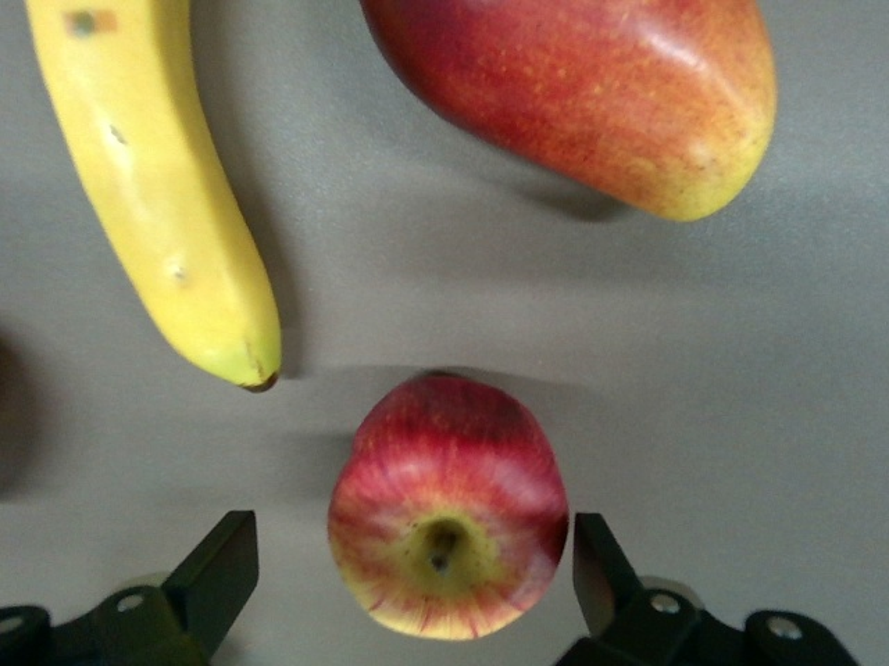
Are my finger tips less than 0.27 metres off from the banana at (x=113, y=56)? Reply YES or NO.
YES
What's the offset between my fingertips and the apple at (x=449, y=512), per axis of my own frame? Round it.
Right: 0.01 metres; up: 0.02 metres; back: 0.03 metres
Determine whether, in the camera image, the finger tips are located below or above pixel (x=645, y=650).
Above
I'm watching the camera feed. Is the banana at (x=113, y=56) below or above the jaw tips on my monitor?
Above
